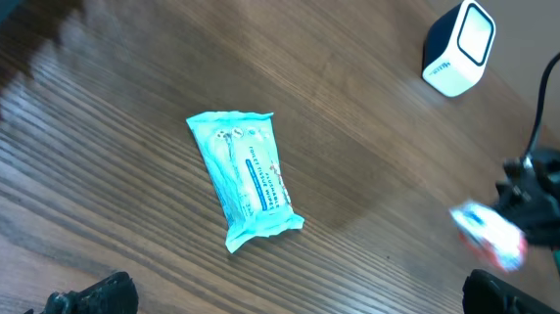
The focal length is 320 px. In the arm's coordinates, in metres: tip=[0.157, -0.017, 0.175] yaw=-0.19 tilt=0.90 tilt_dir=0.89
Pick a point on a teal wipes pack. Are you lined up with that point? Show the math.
Teal wipes pack: at (234, 135)
Spot straight below the gripper: (174, 280)
Gap right in the picture ≈ 0.030 m
Gap up in the picture ≈ 0.125 m
Picture right, in the arm's axes = (cos(yaw), sin(yaw)) = (cos(-0.19), sin(-0.19)) = (0.982, -0.189)
Picture up, in the arm's axes = (-sin(yaw), cos(yaw)) = (0.189, 0.982)
Move = gap right × picture right + gap up × picture up = 0.030 × (0.982, -0.189) + 0.125 × (0.189, 0.982) = (0.053, 0.117) m
Target = tip + move = (0.157, -0.017) + (0.053, 0.117) = (0.210, 0.100) m
Distance to move = √(0.053² + 0.117²) = 0.128 m
Lined up (within 0.02 m)? 0.128 ≥ 0.02, so no
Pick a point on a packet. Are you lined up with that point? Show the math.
Packet: at (492, 236)
Spot straight below the gripper: (174, 280)
Gap right in the picture ≈ 0.222 m
Gap up in the picture ≈ 0.039 m
Picture right, in the arm's axes = (cos(yaw), sin(yaw)) = (cos(-0.19), sin(-0.19)) = (0.982, -0.189)
Picture up, in the arm's axes = (-sin(yaw), cos(yaw)) = (0.189, 0.982)
Move = gap right × picture right + gap up × picture up = 0.222 × (0.982, -0.189) + 0.039 × (0.189, 0.982) = (0.225, -0.004) m
Target = tip + move = (0.157, -0.017) + (0.225, -0.004) = (0.382, -0.021) m
Distance to move = √(0.225² + (-0.004)²) = 0.225 m
Lined up (within 0.02 m)? 0.225 ≥ 0.02, so no
